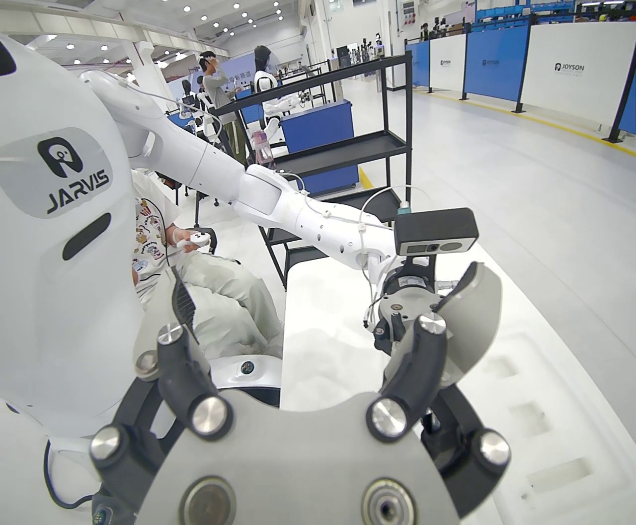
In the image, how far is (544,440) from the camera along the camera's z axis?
1.050ft

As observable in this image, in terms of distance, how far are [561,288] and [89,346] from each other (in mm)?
1567

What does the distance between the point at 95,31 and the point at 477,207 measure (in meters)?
6.050

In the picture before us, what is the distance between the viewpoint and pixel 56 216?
186mm

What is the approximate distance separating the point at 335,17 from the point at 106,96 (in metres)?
5.876

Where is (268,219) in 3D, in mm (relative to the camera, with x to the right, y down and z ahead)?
(-85, -61, 470)

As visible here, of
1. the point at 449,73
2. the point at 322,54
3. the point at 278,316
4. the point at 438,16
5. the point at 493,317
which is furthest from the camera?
the point at 322,54

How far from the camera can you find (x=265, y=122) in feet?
9.268

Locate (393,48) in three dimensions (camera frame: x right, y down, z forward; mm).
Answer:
(1464, -3538, 3963)

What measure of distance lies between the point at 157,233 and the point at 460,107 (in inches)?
141.44

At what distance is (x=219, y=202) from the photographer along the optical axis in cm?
265.2

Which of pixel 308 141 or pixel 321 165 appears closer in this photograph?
pixel 321 165

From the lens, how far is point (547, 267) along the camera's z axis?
41.87 inches

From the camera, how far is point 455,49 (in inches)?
113.76

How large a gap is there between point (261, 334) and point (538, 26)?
3.383 m

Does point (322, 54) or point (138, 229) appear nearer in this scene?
point (138, 229)

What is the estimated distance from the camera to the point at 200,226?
2.357 metres

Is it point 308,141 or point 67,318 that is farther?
point 308,141

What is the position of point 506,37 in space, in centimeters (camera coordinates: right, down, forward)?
(202.2, -219.1, 217.4)

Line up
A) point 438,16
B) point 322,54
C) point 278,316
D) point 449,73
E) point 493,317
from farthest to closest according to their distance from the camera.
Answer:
point 322,54, point 438,16, point 449,73, point 278,316, point 493,317

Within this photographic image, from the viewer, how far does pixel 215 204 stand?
2.623m

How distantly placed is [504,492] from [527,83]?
3.263 metres

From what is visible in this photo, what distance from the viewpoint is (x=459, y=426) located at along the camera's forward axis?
0.222ft
